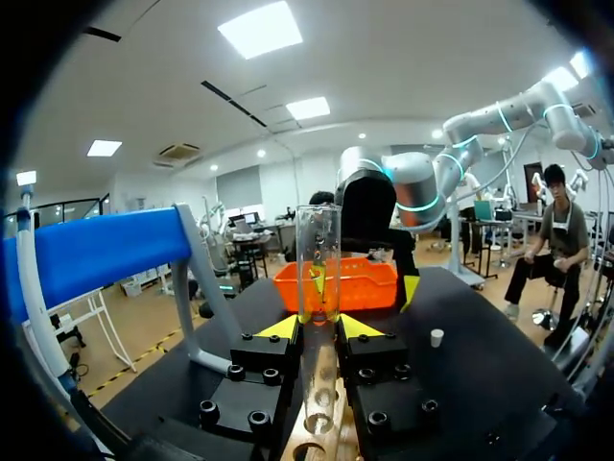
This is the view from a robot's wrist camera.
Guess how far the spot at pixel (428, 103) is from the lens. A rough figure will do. Close to 246 centimeters.
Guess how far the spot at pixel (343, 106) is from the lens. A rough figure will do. Close to 276 centimeters.
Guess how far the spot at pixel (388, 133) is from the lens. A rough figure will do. Close to 393 centimeters.
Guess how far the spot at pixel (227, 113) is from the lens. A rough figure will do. Close to 238 centimeters.
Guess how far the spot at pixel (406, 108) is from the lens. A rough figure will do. Close to 275 centimeters.
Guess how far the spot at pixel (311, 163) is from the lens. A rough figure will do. Close to 513 centimeters.
